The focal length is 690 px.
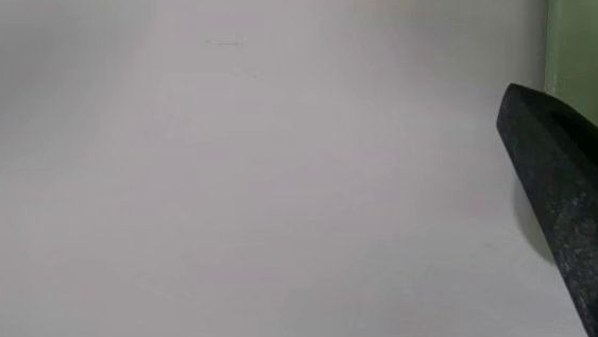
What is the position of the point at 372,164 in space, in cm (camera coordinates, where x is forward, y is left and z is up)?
(32.7, -3.2, 0.2)

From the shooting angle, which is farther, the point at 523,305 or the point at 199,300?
the point at 523,305

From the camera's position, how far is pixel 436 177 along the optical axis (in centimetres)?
33.2

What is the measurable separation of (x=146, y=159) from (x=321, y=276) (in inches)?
3.79

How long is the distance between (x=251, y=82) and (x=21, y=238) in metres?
0.13

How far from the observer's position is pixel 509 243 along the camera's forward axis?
336 mm

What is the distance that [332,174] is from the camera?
1.063 feet

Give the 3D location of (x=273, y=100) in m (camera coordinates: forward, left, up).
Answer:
(0.321, 0.013, 0.032)

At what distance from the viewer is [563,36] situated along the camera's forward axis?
0.34m

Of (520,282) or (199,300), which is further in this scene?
(520,282)

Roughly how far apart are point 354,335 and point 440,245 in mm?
57

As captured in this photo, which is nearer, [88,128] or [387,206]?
[88,128]

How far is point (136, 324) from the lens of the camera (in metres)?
0.31

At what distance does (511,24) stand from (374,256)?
12.8cm

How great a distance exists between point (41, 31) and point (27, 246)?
100mm

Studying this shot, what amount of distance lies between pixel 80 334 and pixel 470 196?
0.19 m

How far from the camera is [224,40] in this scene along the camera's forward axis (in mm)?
318

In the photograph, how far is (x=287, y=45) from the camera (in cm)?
32.3

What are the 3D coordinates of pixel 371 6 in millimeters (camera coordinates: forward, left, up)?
(330, -33, 77)

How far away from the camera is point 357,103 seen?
327 millimetres

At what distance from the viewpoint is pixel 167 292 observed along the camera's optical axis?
0.31 metres
